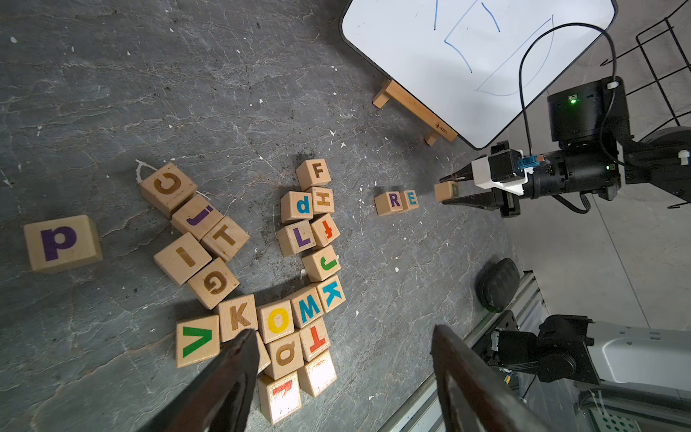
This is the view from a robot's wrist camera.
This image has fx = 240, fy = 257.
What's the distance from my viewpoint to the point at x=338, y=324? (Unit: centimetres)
29.8 centimetres

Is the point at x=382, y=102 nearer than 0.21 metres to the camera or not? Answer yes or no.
no

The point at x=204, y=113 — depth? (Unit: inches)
10.7 inches

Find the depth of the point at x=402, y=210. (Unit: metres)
0.396 metres

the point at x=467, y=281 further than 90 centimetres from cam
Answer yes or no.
no

